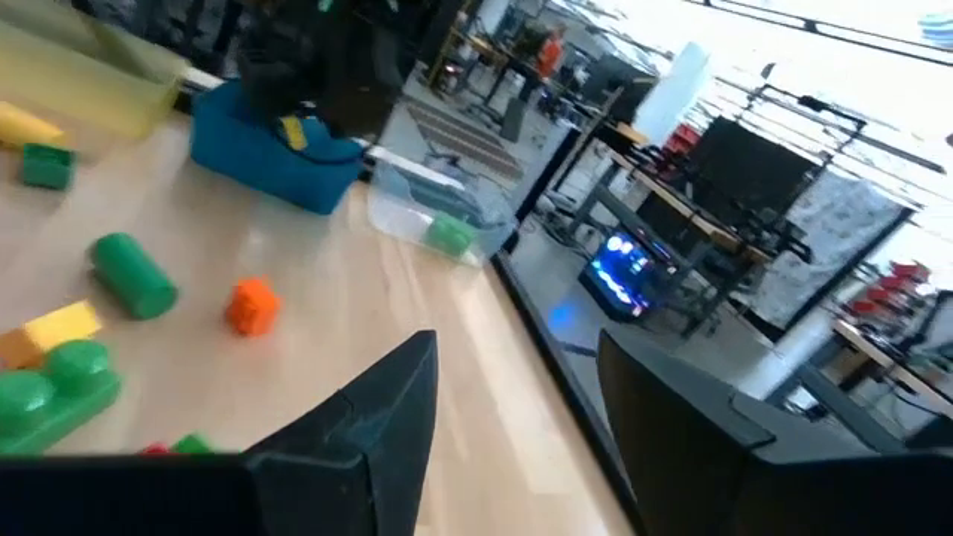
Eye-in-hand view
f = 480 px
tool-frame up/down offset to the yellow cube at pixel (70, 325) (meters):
down by 0.067
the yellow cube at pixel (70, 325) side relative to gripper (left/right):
left
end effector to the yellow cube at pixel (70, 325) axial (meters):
0.141
